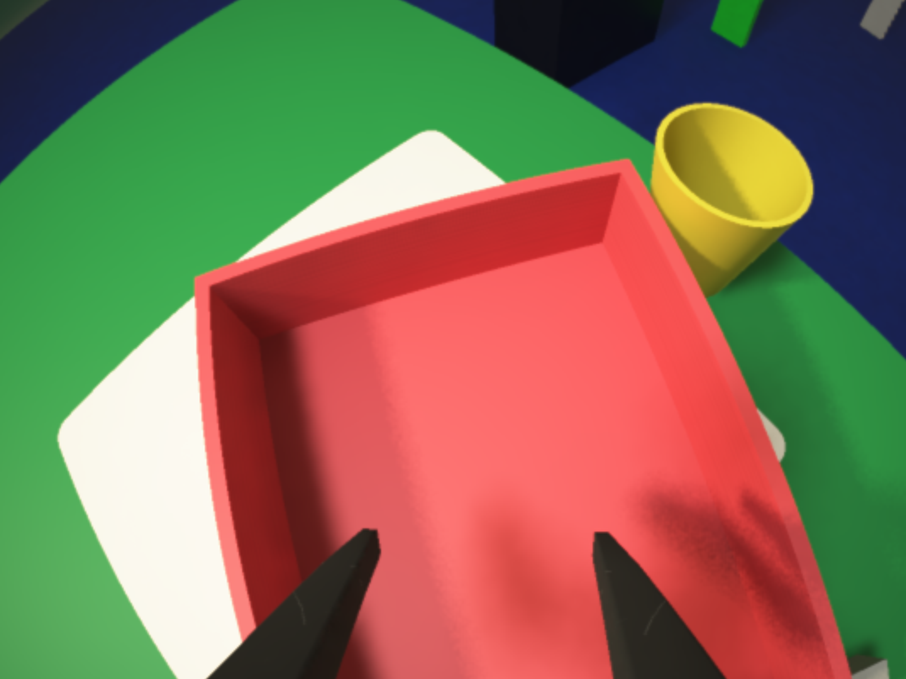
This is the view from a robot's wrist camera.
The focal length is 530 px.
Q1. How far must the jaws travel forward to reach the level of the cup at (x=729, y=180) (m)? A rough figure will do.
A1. approx. 0.15 metres

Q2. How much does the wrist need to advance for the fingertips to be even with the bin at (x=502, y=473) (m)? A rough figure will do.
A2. approx. 0.09 metres

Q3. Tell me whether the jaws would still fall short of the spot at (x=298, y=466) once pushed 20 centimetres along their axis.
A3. no

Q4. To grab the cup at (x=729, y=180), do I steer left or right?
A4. right

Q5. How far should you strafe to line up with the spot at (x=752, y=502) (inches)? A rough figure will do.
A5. 4 inches to the right

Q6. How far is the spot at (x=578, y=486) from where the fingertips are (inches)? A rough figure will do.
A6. approx. 4 inches

